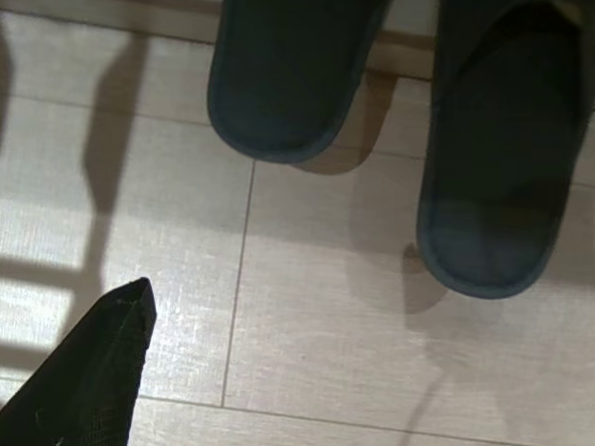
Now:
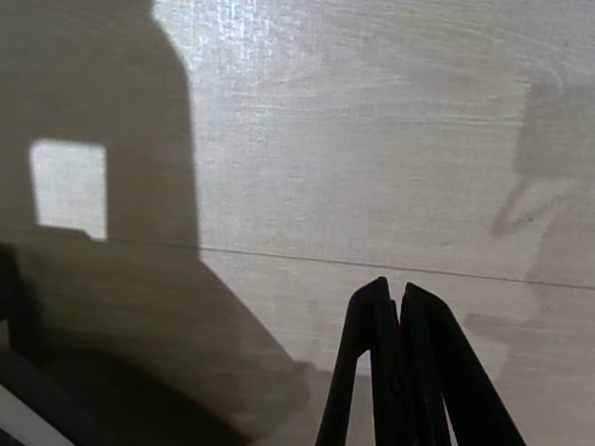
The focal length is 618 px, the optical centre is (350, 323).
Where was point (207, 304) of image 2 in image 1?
out of view
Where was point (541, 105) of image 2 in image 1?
out of view
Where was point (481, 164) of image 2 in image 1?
out of view
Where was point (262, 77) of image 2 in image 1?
out of view
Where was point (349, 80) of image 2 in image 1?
out of view
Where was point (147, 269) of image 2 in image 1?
out of view
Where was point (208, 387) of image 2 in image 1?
out of view
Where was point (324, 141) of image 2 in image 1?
out of view
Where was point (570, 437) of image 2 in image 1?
out of view
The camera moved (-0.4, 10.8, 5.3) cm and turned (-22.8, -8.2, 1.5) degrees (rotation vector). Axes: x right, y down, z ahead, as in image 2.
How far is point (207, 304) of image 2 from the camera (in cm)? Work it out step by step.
Match in image 1: out of view, so can't triangulate
Estimated depth ≈ 50.4 cm
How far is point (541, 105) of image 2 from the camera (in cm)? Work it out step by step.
Match in image 1: out of view, so can't triangulate
Estimated depth ≈ 41.4 cm
